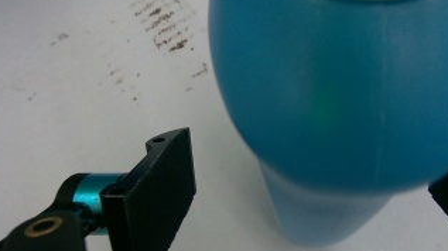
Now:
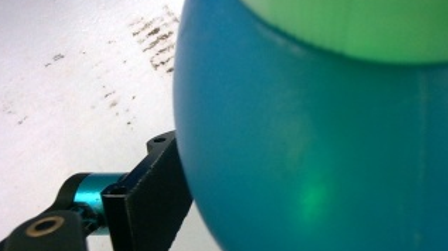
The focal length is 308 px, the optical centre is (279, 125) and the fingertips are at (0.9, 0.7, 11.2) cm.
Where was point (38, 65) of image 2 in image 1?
[44, 44]
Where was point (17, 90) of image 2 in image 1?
[25, 68]
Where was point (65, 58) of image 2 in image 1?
[70, 37]
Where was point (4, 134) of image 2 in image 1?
[15, 110]
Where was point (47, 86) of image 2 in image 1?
[54, 64]
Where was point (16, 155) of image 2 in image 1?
[25, 130]
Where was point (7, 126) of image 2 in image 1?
[17, 102]
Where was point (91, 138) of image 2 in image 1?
[98, 113]
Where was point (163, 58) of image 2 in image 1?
[165, 37]
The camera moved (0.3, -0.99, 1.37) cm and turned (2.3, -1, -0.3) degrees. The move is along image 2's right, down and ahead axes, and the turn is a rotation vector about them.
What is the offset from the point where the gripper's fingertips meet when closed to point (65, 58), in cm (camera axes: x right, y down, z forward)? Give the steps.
In image 1: (70, 37)
Lens distortion: small
Corrected for the turn = (70, 37) rotated by (-2.3, 1, 0.3) degrees = (80, 50)
Parallax in x = 80 - 65 = 15 px
Pixels from centre = 80 - 279 = -199 px
Depth = (focal length * move right - pixels from centre * move ahead) / parallax = (308 * 0.3 - (-199) * 1.37) / 15 = (92.4 - (-272.63)) / 15 = 365.03 / 15 = 24.3 cm
Right of the camera = (x - centre x) * depth / focal length = (65 - 279) * 24.3 / 308 = -16.9 cm
Down from the camera = (y - centre y) * depth / focal length = (58 - 125) * 24.3 / 308 = -5.3 cm
Offset = (right, down, depth) - fingertips = (-16.9, -5.3, 24.3) - (0.9, 0.7, 11.2) = (-17.8, -6.0, 13.1) cm
Between the fingers? no
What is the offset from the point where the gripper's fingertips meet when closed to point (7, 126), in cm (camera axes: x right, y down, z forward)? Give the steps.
In image 1: (17, 102)
Lens distortion: small
Corrected for the turn = (17, 102) rotated by (-2.3, 1, 0.3) degrees = (27, 113)
Parallax in x = 27 - 7 = 20 px
Pixels from centre = 27 - 279 = -252 px
Depth = (focal length * move right - pixels from centre * move ahead) / parallax = (308 * 0.3 - (-252) * 1.37) / 20 = (92.4 - (-345.24)) / 20 = 437.64 / 20 = 21.9 cm
Right of the camera: about -19.5 cm
Down from the camera: about 0.1 cm
Offset = (right, down, depth) - fingertips = (-19.5, 0.1, 21.9) - (0.9, 0.7, 11.2) = (-20.4, -0.6, 10.7) cm
Between the fingers? no
